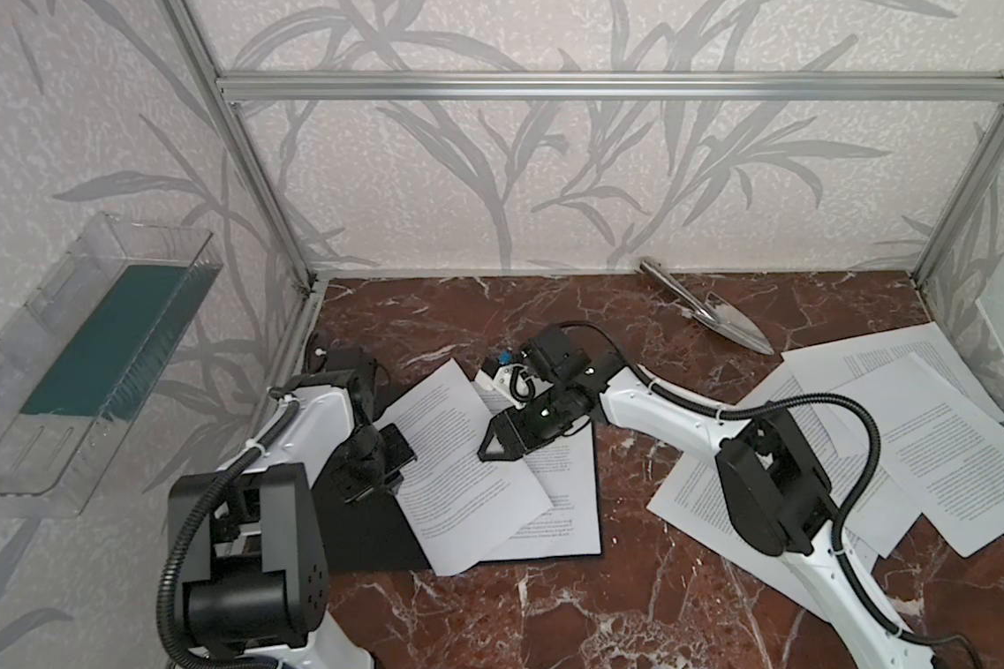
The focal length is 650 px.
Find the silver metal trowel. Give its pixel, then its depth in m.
(713, 311), 1.172 m
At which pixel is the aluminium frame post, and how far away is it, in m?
(301, 273), 1.233 m
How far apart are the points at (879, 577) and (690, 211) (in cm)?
66.3
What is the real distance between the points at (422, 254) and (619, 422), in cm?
65.5
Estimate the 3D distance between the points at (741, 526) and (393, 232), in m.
0.84
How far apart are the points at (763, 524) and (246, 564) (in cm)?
43.9
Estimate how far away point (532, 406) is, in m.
0.88
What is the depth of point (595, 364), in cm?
79.0
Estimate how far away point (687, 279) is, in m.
1.24
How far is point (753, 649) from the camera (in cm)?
82.3
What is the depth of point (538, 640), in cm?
83.0
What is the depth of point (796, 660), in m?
0.82
